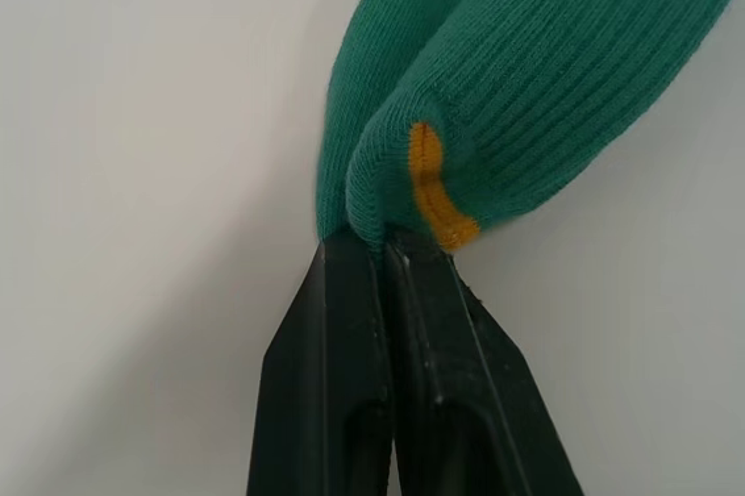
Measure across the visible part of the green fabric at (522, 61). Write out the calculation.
True size ≈ 6.2 cm
Endpoints: (337, 61), (685, 61)
Size in the image = 685 − 337 = 348 px
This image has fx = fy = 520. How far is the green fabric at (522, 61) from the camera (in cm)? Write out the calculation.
Distance = focal length × true size ÷ size in the image = 520 × 6.2 ÷ 348 = 9.3 cm
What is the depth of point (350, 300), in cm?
6.9
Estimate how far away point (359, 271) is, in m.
0.076
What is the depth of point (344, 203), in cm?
9.4
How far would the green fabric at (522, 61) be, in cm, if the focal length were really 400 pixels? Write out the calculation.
Distance = focal length × true size ÷ size in the image = 400 × 6.2 ÷ 348 = 7.1 cm
